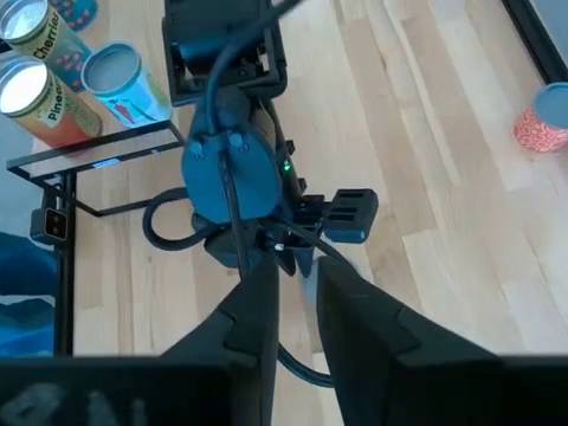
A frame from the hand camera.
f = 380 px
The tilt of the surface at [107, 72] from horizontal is 5 deg.
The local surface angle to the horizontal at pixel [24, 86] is 4 deg.
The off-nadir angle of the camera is 21 deg.
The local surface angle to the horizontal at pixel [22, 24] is 4 deg.
